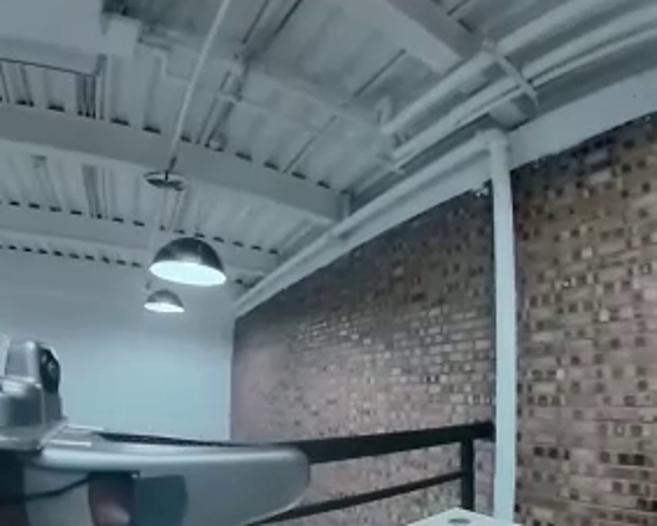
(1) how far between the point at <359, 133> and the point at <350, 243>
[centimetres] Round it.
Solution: approximately 97 cm
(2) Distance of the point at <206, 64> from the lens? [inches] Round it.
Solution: approximately 84 in
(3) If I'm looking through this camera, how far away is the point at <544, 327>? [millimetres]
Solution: approximately 1409 mm
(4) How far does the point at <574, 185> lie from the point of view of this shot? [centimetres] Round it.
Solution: approximately 146 cm
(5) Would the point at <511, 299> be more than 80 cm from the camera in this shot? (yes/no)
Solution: yes
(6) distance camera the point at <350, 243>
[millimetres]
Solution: approximately 3204 mm
